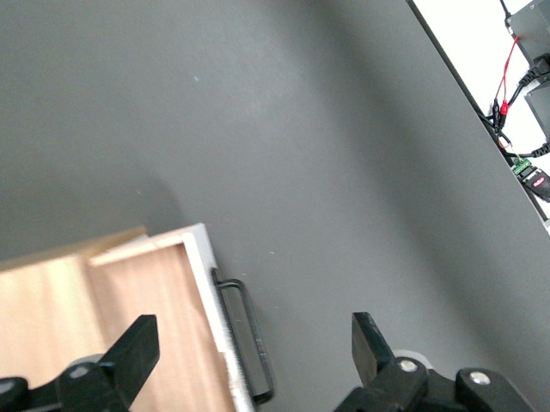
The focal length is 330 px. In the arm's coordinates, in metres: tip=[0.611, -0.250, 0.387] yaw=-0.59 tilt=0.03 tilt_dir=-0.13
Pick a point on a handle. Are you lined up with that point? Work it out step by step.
Handle: pixel (266, 396)
Where the gripper would land: (264, 230)
Gap right in the image ~ -0.001 m
Gap up in the image ~ -0.196 m
Image right, in the arm's axes = (cos(yaw), sin(yaw)) = (cos(-0.59), sin(-0.59)) = (0.831, -0.556)
Image up, in the arm's axes = (-sin(yaw), cos(yaw)) = (0.556, 0.831)
Move = gap right * image right + gap up * image up = -0.001 * (0.831, -0.556) + (-0.196) * (0.556, 0.831) = (-0.110, -0.162) m
Target = tip + move = (0.611, -0.250) + (-0.110, -0.162) = (0.501, -0.412) m
Length of the move = sqrt((-0.110)**2 + (-0.162)**2) = 0.196 m
Lined up (within 0.02 m)? 0.196 >= 0.02, so no
